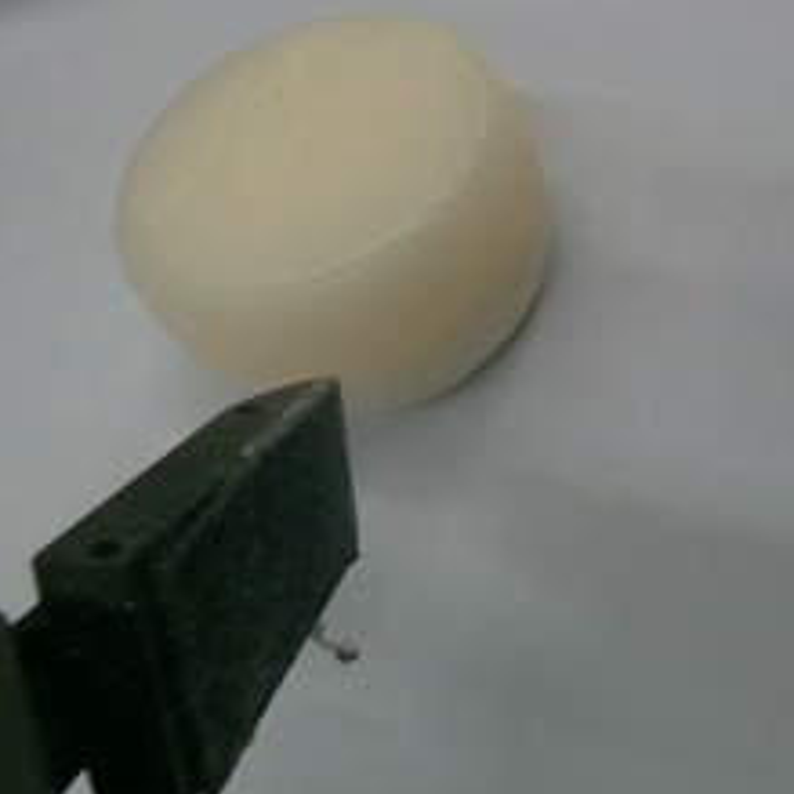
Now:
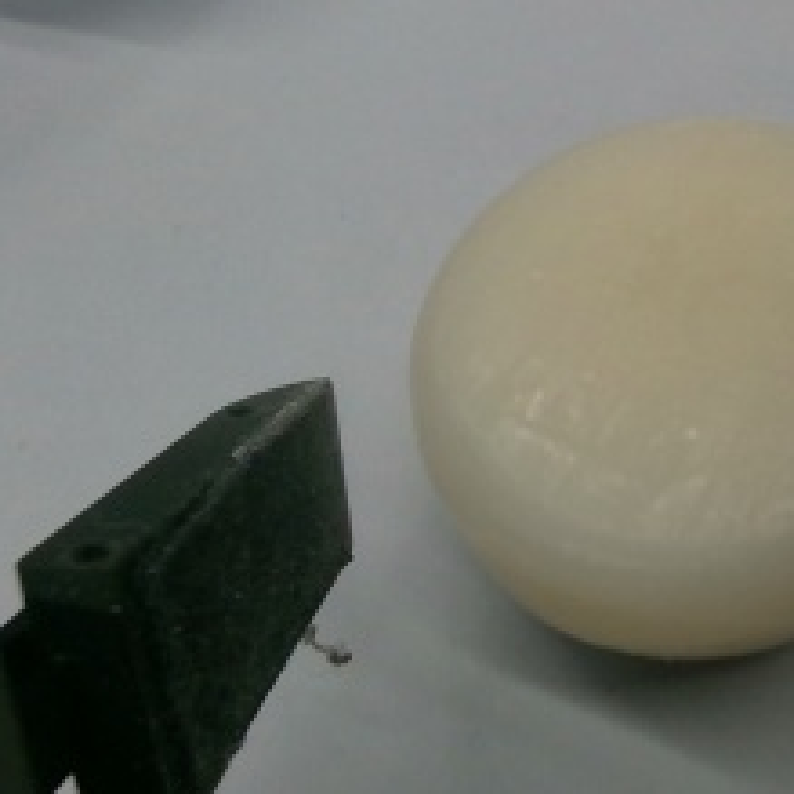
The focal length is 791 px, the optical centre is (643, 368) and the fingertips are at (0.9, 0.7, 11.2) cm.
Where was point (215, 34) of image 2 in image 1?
[42, 13]
